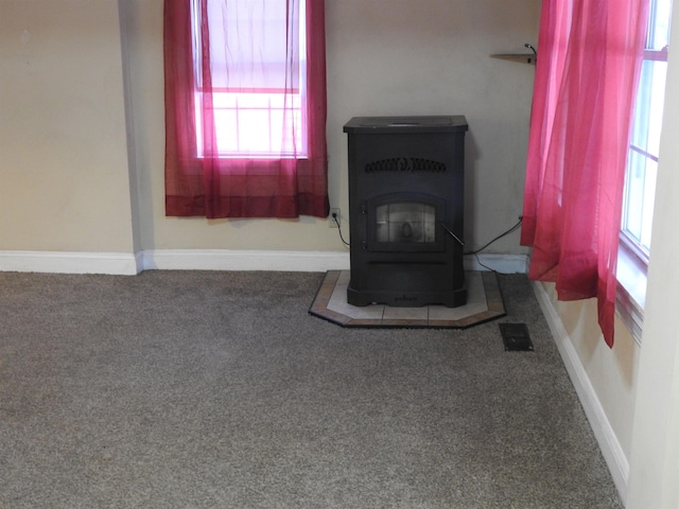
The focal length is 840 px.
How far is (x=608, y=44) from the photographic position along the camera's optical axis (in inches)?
87.0

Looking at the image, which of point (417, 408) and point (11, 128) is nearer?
point (417, 408)

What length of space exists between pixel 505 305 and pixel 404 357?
0.81 meters

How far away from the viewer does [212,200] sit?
4434 millimetres

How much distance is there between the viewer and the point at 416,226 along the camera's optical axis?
388 cm

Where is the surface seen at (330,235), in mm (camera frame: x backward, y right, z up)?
(-4559, -49, 101)

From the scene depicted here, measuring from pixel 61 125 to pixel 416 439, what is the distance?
2.76m

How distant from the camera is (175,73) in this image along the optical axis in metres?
4.27

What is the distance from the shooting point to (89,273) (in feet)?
15.0

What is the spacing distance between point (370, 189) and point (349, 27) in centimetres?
95

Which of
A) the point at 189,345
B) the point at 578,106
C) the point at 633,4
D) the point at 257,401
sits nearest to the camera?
the point at 633,4

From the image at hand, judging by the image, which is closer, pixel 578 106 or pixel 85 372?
pixel 578 106

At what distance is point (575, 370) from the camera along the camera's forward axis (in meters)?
3.02

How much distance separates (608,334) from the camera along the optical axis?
225cm

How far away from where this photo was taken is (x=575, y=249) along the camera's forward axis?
2.44 metres

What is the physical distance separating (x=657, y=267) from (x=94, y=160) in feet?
11.0

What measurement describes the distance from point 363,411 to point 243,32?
221 centimetres

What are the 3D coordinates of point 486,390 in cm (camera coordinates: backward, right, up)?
(-301, 53, -49)

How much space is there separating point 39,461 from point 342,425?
95cm

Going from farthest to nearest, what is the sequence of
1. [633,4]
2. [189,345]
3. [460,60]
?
1. [460,60]
2. [189,345]
3. [633,4]

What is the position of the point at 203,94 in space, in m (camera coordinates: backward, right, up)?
(-4.25, -0.69, 0.81)

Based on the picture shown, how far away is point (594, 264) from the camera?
242cm

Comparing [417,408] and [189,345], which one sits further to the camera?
[189,345]
